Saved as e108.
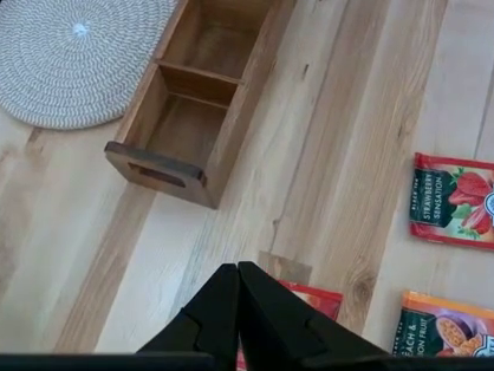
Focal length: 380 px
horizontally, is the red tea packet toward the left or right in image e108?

Right

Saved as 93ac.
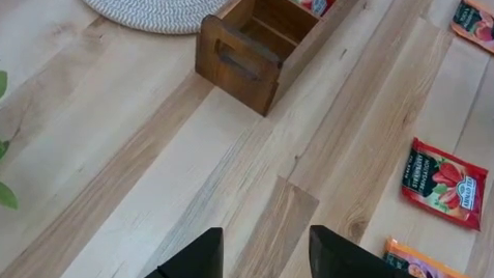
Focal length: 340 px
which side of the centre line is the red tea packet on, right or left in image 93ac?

Right

